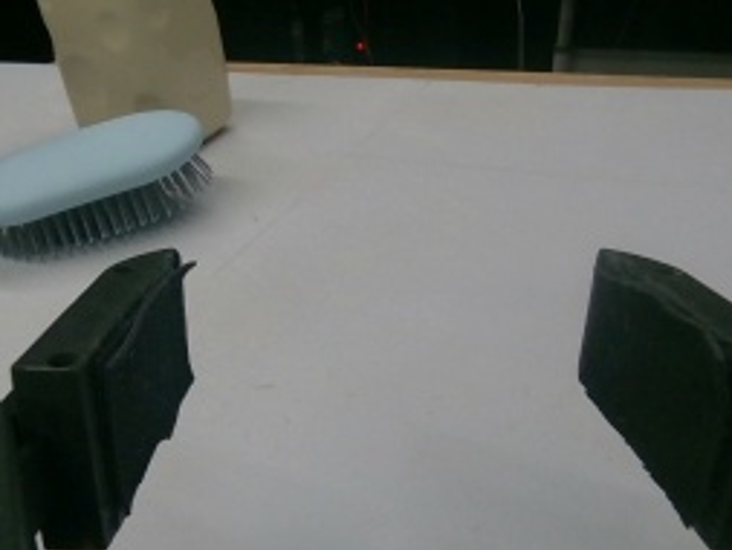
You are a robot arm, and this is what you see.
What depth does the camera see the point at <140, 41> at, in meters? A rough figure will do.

Looks like 0.34 meters.

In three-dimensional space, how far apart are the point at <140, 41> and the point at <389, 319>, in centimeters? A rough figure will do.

22 centimeters

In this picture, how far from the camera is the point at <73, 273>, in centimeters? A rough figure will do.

Estimated at 28 centimeters.

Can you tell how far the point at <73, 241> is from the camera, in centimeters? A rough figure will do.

That's 30 centimeters.

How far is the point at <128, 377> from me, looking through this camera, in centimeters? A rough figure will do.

The point at <128, 377> sits about 8 centimeters away.

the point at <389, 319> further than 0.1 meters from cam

Yes.

